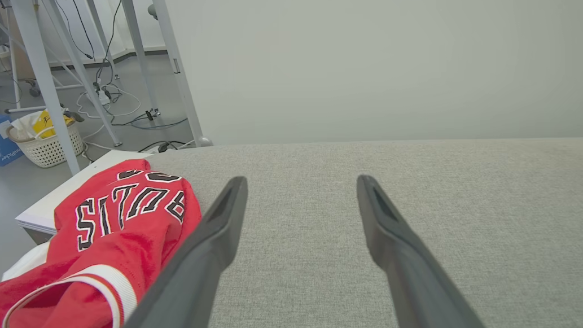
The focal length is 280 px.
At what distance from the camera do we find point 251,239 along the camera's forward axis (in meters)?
0.29

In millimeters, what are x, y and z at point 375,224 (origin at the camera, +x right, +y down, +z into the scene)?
(25, 18, 84)

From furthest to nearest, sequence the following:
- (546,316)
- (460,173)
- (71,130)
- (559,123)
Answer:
1. (71,130)
2. (559,123)
3. (460,173)
4. (546,316)

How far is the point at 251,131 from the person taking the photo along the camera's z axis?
2.445 ft

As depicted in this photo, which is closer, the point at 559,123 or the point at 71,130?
the point at 559,123

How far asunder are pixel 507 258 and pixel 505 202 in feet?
0.28

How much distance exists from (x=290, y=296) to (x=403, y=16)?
0.56 meters

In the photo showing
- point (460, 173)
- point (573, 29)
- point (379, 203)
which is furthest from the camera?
point (573, 29)

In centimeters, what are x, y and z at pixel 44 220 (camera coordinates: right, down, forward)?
(-61.1, 14.0, 65.7)

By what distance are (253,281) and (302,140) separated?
1.701 feet

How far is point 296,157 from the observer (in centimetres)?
43.0

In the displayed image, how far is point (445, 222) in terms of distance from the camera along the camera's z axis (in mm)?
293

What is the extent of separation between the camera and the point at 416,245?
0.240ft

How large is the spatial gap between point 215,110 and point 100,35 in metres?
2.15

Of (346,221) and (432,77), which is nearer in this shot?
(346,221)

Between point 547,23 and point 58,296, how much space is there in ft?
2.76

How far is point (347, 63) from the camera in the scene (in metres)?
0.61

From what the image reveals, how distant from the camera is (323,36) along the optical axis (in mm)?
585

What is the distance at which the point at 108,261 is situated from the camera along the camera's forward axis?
0.22 metres

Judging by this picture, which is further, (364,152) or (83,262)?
(364,152)

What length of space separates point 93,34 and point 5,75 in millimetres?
810

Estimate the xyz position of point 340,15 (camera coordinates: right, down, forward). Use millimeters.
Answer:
(99, -303, 558)

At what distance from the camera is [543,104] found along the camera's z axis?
23.90 inches
